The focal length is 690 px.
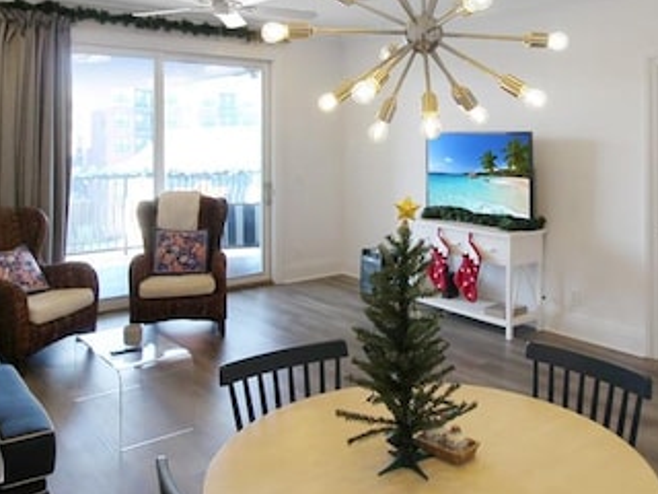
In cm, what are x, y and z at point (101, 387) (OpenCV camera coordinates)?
(-141, 88, 443)

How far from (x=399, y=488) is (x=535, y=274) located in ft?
14.0

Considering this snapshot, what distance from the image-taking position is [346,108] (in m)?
7.62

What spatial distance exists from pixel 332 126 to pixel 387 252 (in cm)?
610

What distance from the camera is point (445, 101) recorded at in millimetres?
6308

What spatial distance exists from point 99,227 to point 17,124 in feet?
3.97

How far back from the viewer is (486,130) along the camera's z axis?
5.78 meters

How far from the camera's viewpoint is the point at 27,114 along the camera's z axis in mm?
5631

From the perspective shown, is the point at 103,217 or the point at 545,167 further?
the point at 103,217

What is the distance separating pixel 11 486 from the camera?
252 cm

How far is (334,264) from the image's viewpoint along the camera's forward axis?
7.89 m

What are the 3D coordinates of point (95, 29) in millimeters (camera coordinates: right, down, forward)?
(-1971, -1844, 6059)

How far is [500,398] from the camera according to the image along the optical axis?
2160mm

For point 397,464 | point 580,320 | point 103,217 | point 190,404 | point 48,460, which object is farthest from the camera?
point 103,217

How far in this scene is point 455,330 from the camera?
5.61 metres

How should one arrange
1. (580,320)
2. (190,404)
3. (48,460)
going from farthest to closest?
(580,320) → (190,404) → (48,460)

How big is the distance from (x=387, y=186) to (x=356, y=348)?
7.84 ft

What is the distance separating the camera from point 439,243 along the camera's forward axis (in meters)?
5.93

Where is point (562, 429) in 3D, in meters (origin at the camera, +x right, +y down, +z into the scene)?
(0.66, 0.51, 1.91)

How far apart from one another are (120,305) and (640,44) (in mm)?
4820

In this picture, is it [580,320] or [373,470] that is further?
[580,320]

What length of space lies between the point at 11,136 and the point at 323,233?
3.32 m

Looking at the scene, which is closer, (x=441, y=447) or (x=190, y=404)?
(x=441, y=447)
